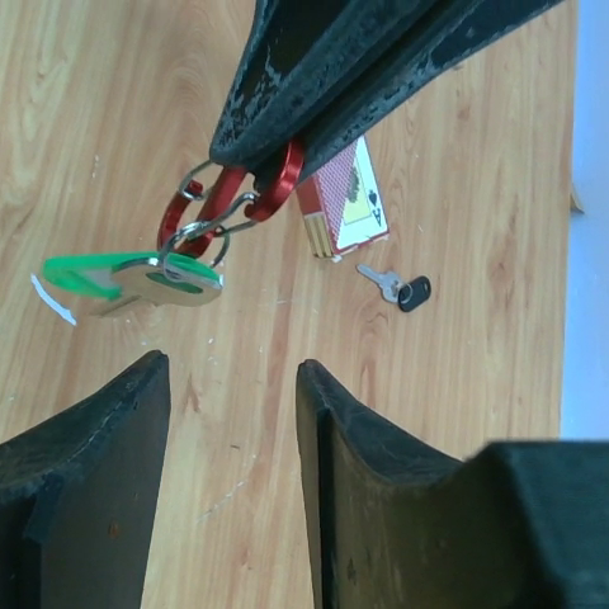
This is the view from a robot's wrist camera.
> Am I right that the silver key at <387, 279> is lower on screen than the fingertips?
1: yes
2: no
2
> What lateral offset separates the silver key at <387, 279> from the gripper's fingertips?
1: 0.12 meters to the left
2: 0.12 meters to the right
2
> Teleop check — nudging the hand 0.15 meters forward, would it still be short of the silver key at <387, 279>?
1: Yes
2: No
1
